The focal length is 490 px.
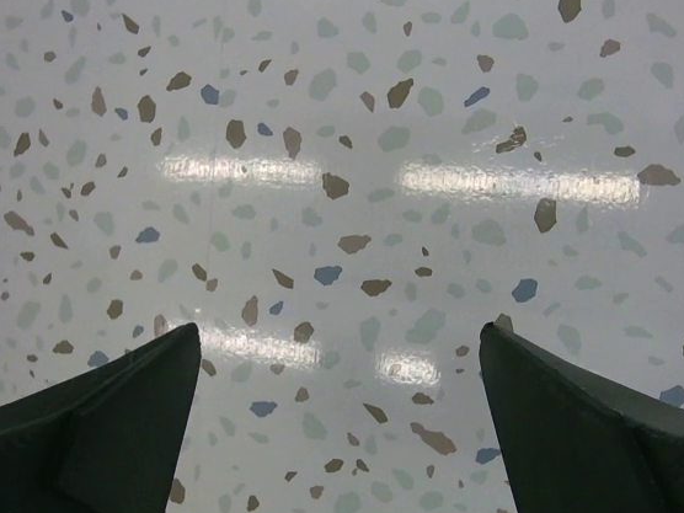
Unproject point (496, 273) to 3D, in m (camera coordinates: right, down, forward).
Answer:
(0.092, 0.010, 0.288)

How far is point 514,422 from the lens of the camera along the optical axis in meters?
0.12

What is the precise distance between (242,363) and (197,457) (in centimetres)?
7.9

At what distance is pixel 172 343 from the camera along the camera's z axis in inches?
4.93

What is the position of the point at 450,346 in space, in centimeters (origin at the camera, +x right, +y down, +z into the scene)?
(6.7, 5.5, 29.5)

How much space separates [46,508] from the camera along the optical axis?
0.233ft

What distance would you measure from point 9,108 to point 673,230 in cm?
46.0

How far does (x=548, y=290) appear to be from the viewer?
0.28m

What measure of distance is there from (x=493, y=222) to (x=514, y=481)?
0.19 metres

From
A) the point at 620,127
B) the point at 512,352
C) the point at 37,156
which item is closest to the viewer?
the point at 512,352

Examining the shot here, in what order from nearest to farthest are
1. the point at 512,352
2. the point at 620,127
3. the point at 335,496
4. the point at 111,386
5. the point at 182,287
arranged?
the point at 111,386, the point at 512,352, the point at 620,127, the point at 335,496, the point at 182,287

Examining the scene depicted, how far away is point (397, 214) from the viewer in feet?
0.99

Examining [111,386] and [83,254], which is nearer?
[111,386]

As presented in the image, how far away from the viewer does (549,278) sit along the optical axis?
28.1 centimetres

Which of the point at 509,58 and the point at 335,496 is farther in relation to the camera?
the point at 335,496

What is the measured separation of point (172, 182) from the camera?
0.34 metres

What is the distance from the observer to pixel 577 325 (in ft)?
0.91

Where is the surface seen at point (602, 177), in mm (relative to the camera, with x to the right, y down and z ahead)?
(147, -44, 273)

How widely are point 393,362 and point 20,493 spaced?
0.25 metres

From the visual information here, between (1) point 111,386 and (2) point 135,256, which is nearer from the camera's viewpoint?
(1) point 111,386

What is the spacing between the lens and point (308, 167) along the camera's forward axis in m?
0.32

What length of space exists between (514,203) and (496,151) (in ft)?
0.11

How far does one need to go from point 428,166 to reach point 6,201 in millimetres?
321
